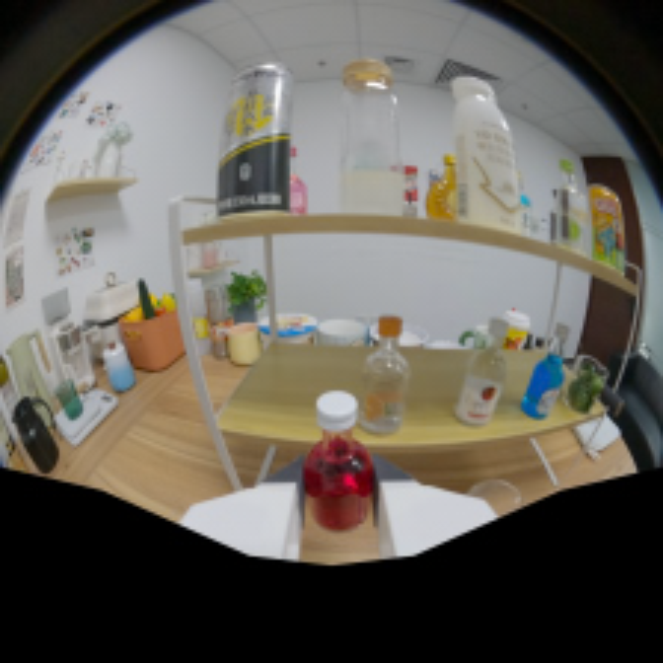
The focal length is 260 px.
In this image, the depth of point 261,377 is roughly 0.29 m.
When point 232,344 and point 321,297 are compared by distance to the camera, the closer is point 232,344.
Point 430,507 lies at roughly 0.07 m from the camera.
The camera is separated from point 309,190 by 1.74 m.
